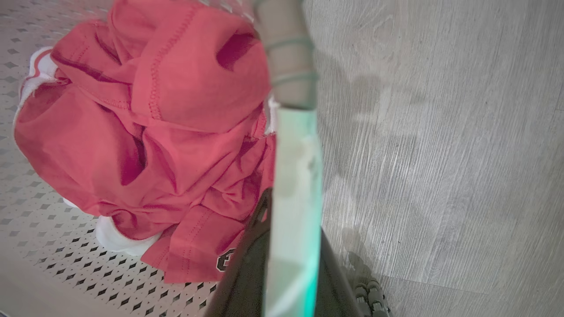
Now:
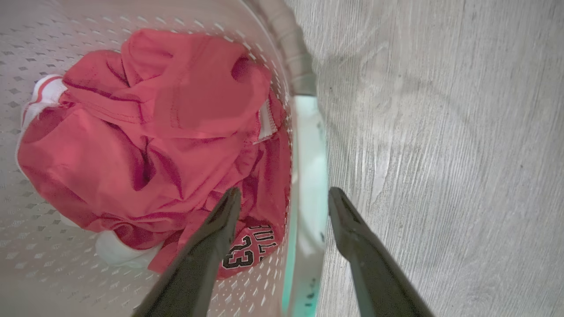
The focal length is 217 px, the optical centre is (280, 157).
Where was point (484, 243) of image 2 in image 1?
[459, 159]
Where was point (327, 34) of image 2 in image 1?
[351, 8]
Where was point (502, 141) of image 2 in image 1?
[472, 83]
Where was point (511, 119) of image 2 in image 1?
[478, 68]
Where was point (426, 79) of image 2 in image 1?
[417, 40]
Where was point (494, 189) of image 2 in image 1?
[466, 119]
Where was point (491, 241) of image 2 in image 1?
[464, 158]
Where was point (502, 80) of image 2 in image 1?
[471, 41]
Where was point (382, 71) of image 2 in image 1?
[387, 34]
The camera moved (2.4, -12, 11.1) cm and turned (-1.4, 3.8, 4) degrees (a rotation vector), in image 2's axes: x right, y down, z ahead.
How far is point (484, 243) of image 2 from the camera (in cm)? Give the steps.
In image 1: (459, 159)
Lens distortion: too large to triangulate
Estimated depth ≈ 23.3 cm
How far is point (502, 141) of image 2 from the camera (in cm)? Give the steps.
In image 1: (472, 83)
Lens distortion: too large to triangulate
Estimated depth ≈ 21.5 cm
